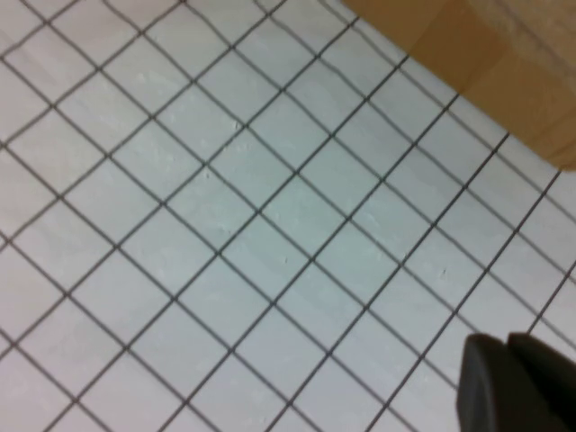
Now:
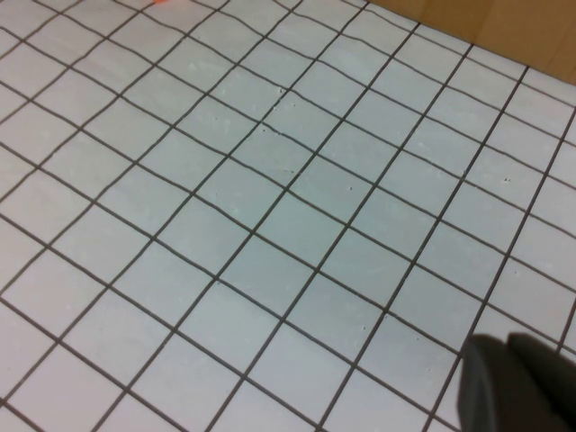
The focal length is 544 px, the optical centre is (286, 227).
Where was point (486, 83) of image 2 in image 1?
[459, 148]
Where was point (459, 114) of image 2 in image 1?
[420, 184]
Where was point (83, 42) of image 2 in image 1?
[20, 25]
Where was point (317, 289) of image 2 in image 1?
[227, 375]
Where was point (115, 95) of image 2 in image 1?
[49, 105]
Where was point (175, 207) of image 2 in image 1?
[96, 260]
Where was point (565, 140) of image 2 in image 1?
[519, 232]
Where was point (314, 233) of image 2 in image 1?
[237, 310]
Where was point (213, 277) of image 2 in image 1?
[123, 349]
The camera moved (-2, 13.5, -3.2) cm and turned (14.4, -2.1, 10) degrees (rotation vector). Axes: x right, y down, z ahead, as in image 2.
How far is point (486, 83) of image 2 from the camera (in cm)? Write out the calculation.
Match in image 1: (459, 148)
Lens distortion: small
With the camera's turn undone = (459, 148) rotated by (-14.4, 2.1, -10) degrees = (475, 254)
Parallax in y = 254 - 83 = 171 px
Pixels from centre = 254 - 227 = 27 px
Depth = (focal length * move down - pixels from centre * move ahead) / parallax = (544 * 13.5 - 27 * (-3.2)) / 171 = (7344 - (-86.4)) / 171 = 7430.4 / 171 = 43.5 cm
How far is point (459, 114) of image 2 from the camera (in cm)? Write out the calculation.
Match in image 1: (420, 184)
Lens distortion: small
With the camera's turn undone = (420, 184) rotated by (-14.4, 2.1, -10) degrees = (445, 296)
Parallax in y = 296 - 114 = 182 px
Pixels from centre = 296 - 227 = 69 px
Depth = (focal length * move down - pixels from centre * move ahead) / parallax = (544 * 13.5 - 69 * (-3.2)) / 182 = (7344 - (-220.8)) / 182 = 7564.8 / 182 = 41.6 cm
